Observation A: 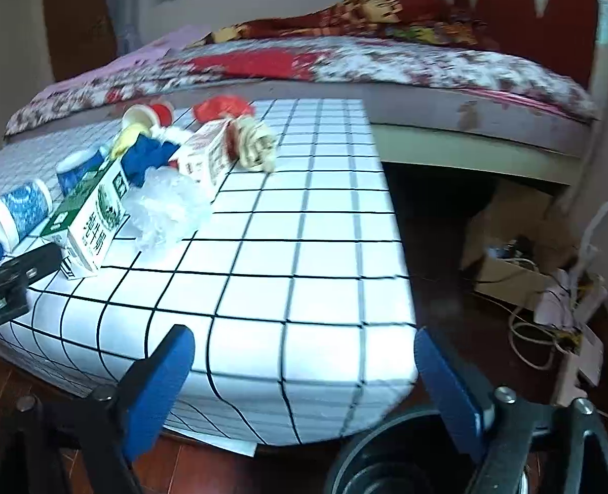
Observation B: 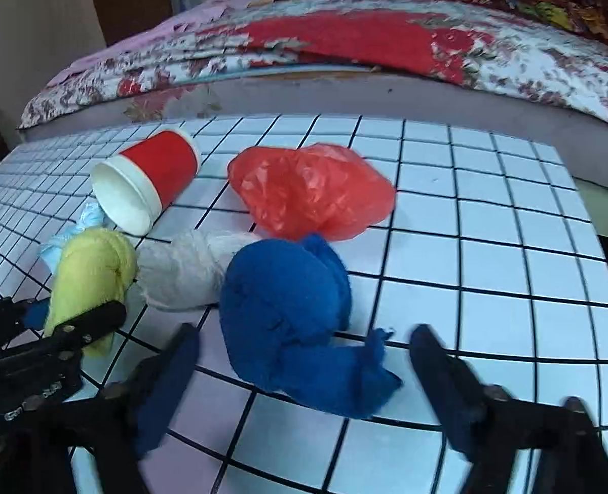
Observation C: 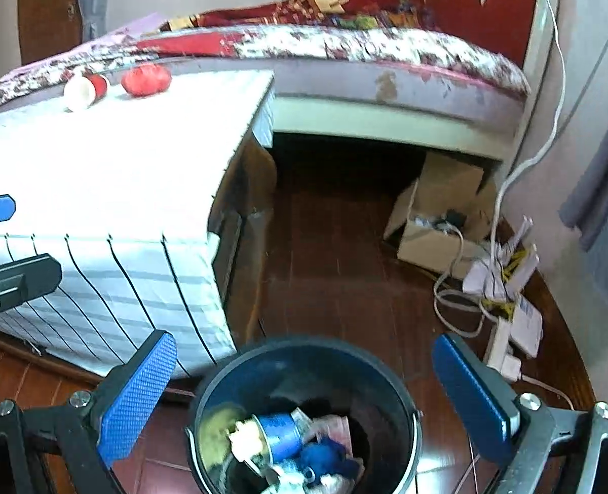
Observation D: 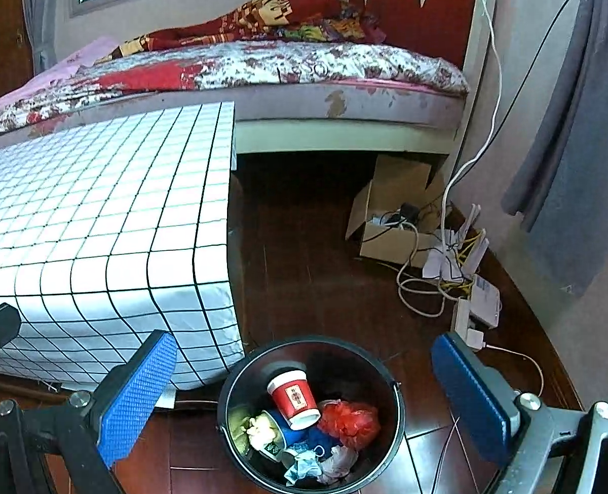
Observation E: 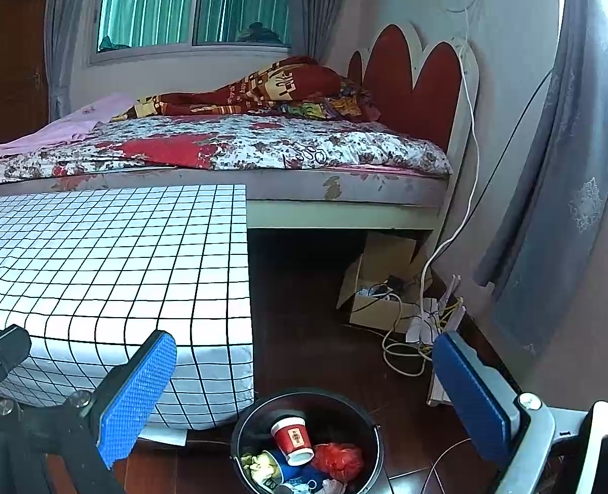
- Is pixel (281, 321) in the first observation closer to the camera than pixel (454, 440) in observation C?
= yes
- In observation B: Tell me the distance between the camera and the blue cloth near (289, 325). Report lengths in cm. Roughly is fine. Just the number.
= 12
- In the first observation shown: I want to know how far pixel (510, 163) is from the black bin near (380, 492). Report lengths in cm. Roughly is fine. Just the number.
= 81
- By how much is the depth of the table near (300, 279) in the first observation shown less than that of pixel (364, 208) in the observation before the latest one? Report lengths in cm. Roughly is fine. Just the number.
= 74
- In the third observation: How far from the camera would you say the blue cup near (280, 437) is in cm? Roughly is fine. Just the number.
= 37
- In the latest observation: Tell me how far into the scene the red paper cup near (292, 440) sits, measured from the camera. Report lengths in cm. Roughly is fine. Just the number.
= 49
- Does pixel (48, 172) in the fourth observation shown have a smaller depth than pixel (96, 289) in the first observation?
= no
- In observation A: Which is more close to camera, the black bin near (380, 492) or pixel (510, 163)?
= black bin near (380, 492)
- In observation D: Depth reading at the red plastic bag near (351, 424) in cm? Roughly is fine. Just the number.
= 39
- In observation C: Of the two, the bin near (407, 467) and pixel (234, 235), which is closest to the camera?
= bin near (407, 467)
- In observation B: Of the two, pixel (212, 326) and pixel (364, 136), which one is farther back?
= pixel (364, 136)
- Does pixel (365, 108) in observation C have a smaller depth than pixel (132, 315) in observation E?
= no
